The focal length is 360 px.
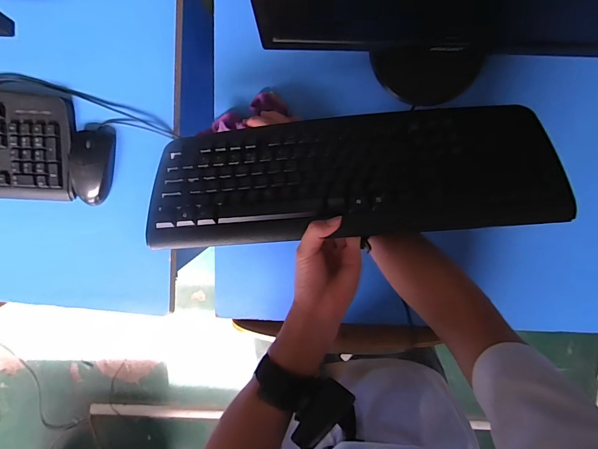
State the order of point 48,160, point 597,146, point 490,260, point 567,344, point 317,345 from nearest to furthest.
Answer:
point 317,345 < point 48,160 < point 597,146 < point 490,260 < point 567,344

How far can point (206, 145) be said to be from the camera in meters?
0.45

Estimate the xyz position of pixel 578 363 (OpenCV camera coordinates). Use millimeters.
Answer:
(1117, 552, 1456)

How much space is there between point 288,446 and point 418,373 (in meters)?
0.31

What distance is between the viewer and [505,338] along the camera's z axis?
349 mm

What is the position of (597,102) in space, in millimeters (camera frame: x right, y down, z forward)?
(586, -240, 715)

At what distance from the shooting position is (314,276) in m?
0.38

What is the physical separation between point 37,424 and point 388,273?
1895mm

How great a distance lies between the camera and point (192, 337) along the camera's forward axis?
4.876 feet

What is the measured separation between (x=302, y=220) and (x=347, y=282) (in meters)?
0.08

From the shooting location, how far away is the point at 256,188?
1.338 feet

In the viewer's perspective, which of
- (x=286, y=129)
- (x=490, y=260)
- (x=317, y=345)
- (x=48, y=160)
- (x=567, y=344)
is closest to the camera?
(x=317, y=345)

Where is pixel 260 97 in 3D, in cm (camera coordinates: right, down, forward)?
(-5.8, -18.8, 53.8)

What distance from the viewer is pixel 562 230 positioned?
0.79 meters

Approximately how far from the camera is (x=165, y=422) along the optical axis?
5.102 feet

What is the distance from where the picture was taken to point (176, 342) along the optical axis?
1.49 meters

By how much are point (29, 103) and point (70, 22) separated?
144 mm

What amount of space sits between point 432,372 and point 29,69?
805 millimetres

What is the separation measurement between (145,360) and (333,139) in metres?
1.41

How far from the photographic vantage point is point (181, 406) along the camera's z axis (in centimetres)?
157.4

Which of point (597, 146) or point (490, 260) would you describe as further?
point (490, 260)

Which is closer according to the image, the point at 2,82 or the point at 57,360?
the point at 2,82

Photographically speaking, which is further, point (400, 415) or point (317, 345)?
point (400, 415)
